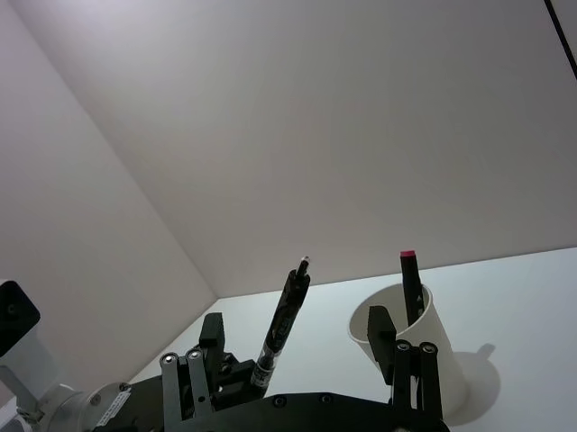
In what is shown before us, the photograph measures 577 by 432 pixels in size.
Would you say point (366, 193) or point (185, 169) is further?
point (185, 169)

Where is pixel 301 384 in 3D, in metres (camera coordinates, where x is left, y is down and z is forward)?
(-0.022, 0.243, 0.508)

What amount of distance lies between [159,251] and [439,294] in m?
0.698

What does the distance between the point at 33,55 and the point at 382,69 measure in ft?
2.676

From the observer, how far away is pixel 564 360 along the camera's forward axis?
326 millimetres

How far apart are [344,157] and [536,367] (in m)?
0.363

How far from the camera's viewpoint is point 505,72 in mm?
390

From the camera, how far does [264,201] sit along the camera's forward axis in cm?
72.2

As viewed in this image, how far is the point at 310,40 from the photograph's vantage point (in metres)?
0.495

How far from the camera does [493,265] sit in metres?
0.502

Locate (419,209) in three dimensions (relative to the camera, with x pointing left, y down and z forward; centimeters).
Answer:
(-20.3, -1.1, 54.0)

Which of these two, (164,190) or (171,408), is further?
(164,190)

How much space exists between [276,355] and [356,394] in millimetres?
286

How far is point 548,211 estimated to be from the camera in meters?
0.439

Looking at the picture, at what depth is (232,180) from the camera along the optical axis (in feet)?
2.428

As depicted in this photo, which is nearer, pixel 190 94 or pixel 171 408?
pixel 171 408

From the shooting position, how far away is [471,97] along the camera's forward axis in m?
0.422

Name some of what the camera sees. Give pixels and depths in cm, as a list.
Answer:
- pen [284, 310]: 18.2 cm
